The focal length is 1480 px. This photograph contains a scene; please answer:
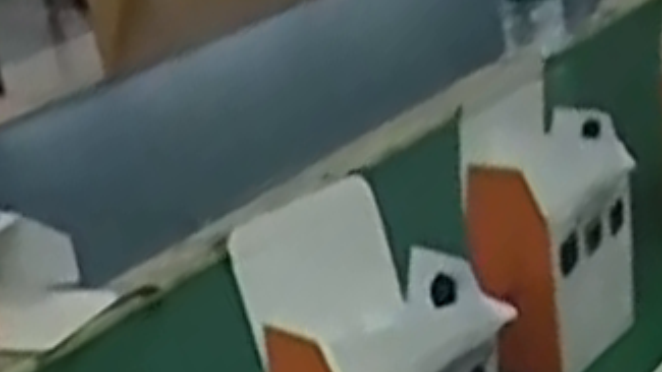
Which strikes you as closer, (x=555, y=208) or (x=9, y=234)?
(x=555, y=208)

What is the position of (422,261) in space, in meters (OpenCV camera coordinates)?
(0.049, 0.040, 0.791)

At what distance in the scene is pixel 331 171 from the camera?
1.407 meters

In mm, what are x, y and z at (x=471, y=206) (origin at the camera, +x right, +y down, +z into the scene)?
(87, 13, 915)

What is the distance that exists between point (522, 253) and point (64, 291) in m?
0.403

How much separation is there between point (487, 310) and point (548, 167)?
213 mm

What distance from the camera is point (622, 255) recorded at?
964 mm

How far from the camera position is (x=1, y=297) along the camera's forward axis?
3.791ft

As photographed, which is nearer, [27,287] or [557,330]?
[557,330]

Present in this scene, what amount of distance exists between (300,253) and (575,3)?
105.4cm

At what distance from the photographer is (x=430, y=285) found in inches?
30.54

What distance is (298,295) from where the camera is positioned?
75.1 cm

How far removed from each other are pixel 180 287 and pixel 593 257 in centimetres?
35.0

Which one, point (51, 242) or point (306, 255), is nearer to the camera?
point (306, 255)

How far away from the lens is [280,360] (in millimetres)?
732

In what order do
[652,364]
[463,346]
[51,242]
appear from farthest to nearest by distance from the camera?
1. [51,242]
2. [652,364]
3. [463,346]

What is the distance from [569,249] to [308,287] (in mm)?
232

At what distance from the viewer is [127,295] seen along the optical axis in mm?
1147

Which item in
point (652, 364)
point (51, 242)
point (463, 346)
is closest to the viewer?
point (463, 346)

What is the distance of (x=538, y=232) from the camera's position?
2.986 feet

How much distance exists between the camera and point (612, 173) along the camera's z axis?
942 millimetres

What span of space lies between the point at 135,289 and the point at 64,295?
55 millimetres

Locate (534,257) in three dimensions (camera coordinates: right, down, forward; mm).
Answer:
(126, 44, 913)
